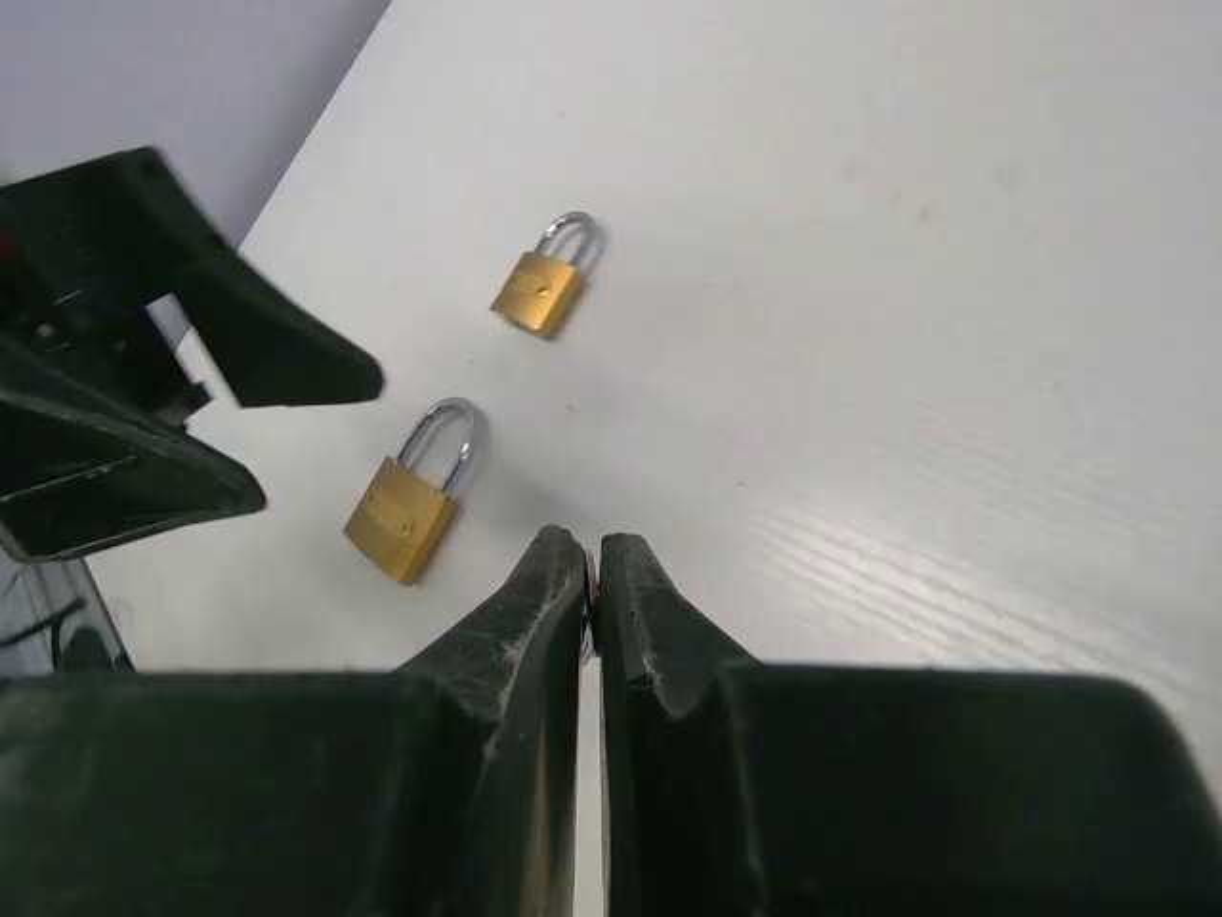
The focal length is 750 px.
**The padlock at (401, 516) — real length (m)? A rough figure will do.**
About 0.10m.

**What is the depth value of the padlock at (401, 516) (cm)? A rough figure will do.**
About 39cm.

